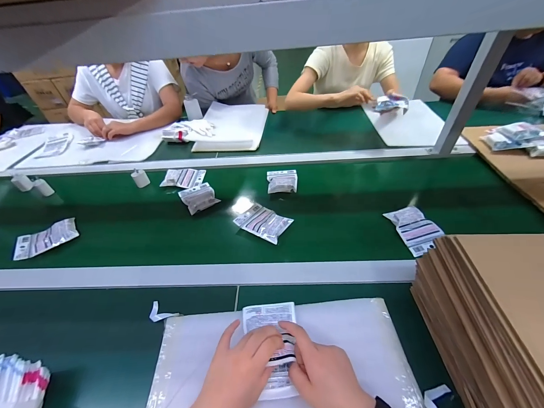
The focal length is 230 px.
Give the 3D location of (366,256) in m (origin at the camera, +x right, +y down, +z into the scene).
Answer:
(0.287, 0.159, 0.706)

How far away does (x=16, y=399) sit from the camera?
33.1cm

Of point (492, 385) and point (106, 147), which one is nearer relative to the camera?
point (492, 385)

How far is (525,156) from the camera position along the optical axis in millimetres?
719

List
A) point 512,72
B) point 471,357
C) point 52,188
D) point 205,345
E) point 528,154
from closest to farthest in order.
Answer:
point 471,357
point 205,345
point 528,154
point 52,188
point 512,72

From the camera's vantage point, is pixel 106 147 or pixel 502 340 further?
pixel 106 147

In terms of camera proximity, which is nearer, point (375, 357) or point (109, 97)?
point (375, 357)

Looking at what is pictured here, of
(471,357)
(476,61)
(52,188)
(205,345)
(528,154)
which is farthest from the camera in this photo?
(52,188)

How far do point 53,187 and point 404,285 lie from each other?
1.07 meters

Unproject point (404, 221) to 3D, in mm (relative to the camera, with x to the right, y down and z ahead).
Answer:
(320, 43, 564)

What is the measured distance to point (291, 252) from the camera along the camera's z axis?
881mm

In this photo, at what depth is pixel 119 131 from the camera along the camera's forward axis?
100.4 cm

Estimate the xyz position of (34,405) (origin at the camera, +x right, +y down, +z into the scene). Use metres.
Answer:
(-0.351, 0.299, 0.346)

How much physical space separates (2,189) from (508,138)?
215.4 centimetres

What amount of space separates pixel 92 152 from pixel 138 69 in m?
0.43

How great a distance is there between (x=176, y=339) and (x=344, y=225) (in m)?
0.60

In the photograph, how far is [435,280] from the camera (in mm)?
371

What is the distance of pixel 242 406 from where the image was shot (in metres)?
0.30

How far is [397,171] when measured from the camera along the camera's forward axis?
3.247 ft

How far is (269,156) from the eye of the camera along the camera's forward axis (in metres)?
0.87

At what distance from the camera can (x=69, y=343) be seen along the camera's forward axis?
1.686ft

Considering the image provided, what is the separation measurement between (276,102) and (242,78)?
19.3 centimetres

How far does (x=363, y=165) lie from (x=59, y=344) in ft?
3.81
